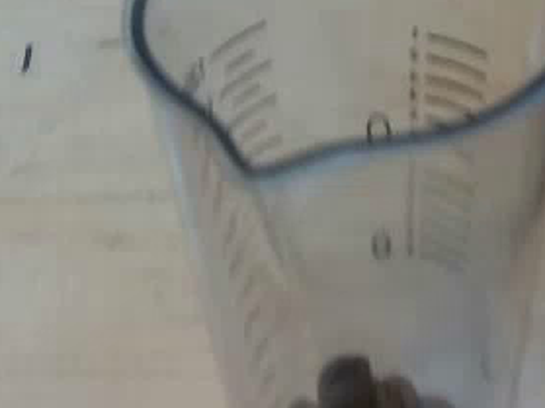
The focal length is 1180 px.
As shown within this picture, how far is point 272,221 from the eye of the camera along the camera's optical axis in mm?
129

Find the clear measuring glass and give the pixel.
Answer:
[358, 217]

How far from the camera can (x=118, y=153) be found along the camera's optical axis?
0.958 ft

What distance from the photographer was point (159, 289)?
25.8 cm

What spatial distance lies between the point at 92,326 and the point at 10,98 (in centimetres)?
8.5

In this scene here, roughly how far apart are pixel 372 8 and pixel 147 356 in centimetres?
10.9

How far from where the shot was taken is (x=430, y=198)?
125 mm

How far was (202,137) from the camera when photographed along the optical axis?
0.426 feet

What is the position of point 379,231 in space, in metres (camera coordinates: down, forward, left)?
(0.003, 0.127, -0.012)

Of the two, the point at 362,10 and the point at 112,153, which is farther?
the point at 112,153

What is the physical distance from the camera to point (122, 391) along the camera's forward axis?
0.781ft

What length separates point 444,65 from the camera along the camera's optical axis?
0.16 metres

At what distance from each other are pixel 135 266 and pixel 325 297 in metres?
0.13

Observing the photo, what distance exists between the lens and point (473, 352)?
0.499ft

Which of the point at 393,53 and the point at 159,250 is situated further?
the point at 159,250

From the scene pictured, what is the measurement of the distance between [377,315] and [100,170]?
6.28 inches

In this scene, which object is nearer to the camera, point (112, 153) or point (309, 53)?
point (309, 53)

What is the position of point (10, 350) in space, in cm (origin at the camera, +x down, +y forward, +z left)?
(3.0, 24.8, 5.4)
